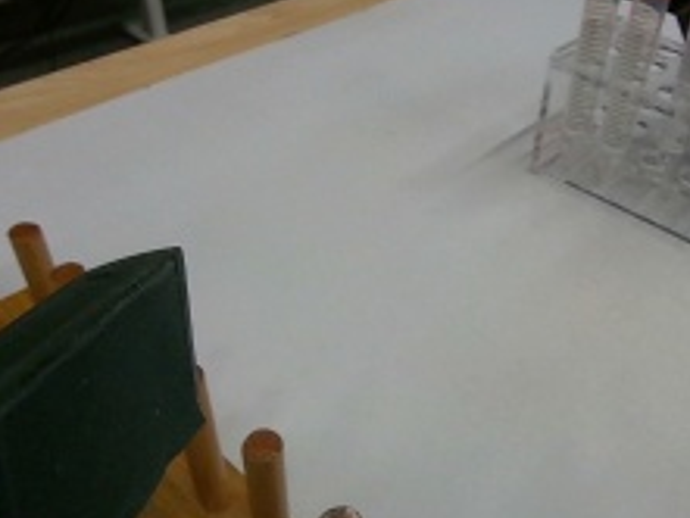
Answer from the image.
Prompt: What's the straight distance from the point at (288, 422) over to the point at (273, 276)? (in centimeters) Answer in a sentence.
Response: The vector from the point at (288, 422) to the point at (273, 276) has a length of 8.3 cm.

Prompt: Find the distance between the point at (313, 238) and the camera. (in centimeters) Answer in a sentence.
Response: The point at (313, 238) lies at roughly 34.5 cm from the camera.

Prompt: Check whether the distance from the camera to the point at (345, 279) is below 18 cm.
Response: no

